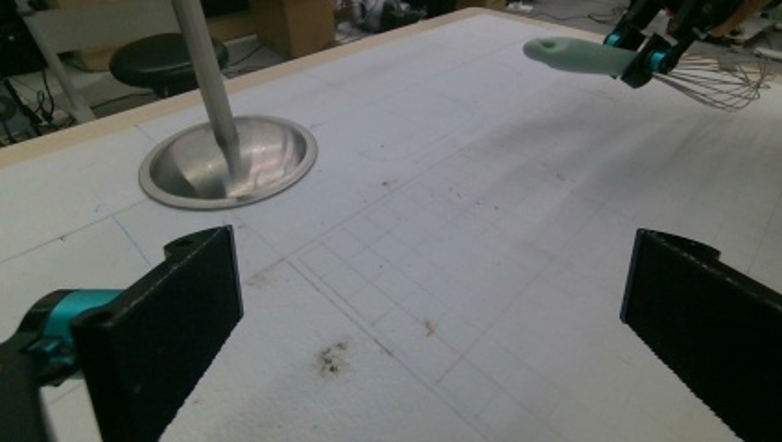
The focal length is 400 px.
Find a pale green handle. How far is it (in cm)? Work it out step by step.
Pixel: (576, 56)
Edges: (575, 72), (581, 42)
Span in pixels = sqrt((581 - 575)^2 + (72 - 42)^2) = 31 px
True span: about 2.2 cm
Distance = focal length * true span / span in pixels = 400 * 2.2 / 31 = 28.4 cm
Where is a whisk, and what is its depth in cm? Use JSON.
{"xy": [723, 80], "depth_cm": 49.8}
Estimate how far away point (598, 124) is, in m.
0.407
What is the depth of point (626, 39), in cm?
35.0
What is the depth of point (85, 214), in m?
0.289
